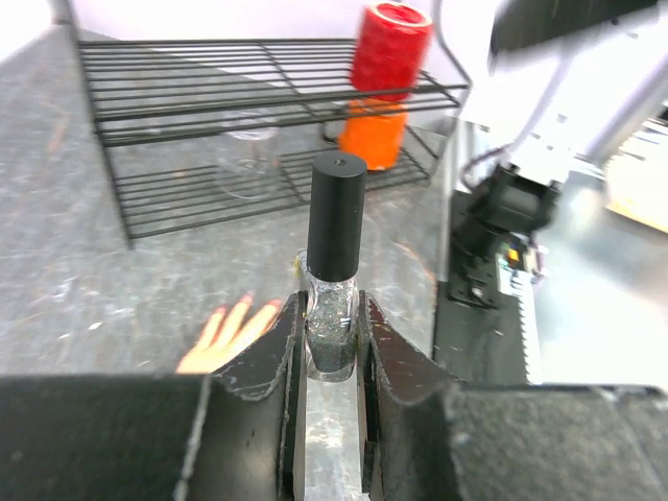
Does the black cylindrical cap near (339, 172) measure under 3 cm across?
Yes.
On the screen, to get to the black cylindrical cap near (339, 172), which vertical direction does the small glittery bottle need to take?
Up.
